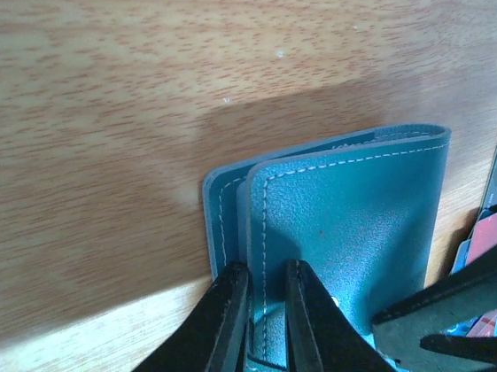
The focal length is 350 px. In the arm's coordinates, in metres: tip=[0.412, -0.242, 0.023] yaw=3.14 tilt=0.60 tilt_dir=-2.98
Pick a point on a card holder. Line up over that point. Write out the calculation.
Card holder: pixel (345, 203)
Where the gripper would land: (267, 279)
Gap right in the image: about 0.021 m
Gap up in the image: about 0.020 m
Image right, in the arm's axes = (cos(yaw), sin(yaw)) = (cos(3.14), sin(3.14)) = (-1.000, 0.002)
Image up, in the arm's axes = (-sin(yaw), cos(yaw)) = (-0.002, -1.000)
Move = gap right * image right + gap up * image up = 0.021 * (-1.000, 0.002) + 0.020 * (-0.002, -1.000) = (-0.021, -0.020) m
New position = tip + move = (0.412, -0.242) + (-0.021, -0.020) = (0.391, -0.262) m
Distance to move = sqrt((-0.021)^2 + (-0.020)^2) = 0.029 m
Already lined up (within 0.02 m)? 0.029 >= 0.02, so no
